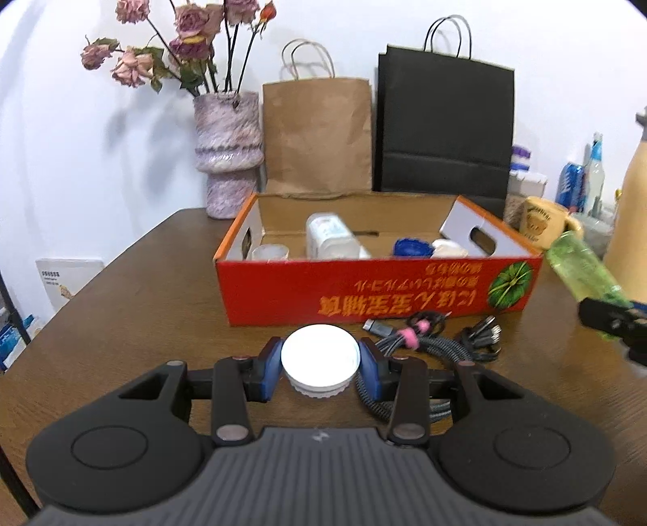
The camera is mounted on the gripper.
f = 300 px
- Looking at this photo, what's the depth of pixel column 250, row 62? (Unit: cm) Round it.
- It's 50 centimetres away.
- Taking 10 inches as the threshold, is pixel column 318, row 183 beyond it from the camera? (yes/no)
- yes
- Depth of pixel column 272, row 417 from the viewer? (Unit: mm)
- Looks like 189 millimetres.
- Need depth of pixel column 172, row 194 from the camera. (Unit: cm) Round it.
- It's roughly 65 centimetres from the lens.
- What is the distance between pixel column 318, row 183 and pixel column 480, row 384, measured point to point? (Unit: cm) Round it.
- About 51 centimetres.
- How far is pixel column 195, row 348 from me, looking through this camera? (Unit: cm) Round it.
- It's 25 centimetres away.
